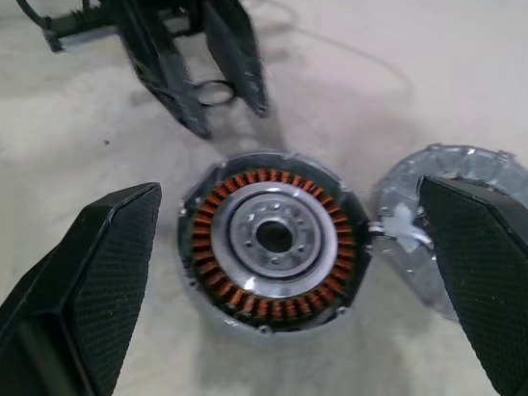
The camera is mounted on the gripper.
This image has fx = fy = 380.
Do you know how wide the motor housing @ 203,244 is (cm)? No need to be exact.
Around 9 cm.
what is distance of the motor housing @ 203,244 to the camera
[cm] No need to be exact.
Around 17 cm.
